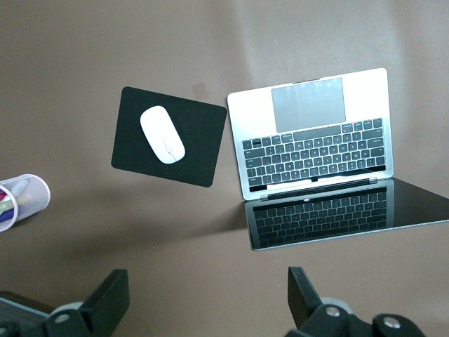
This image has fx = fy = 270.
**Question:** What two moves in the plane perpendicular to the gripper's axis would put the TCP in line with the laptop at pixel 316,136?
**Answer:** 7.1 in to the right; 3.8 in up.

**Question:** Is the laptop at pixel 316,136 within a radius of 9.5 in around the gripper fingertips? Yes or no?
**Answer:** No.

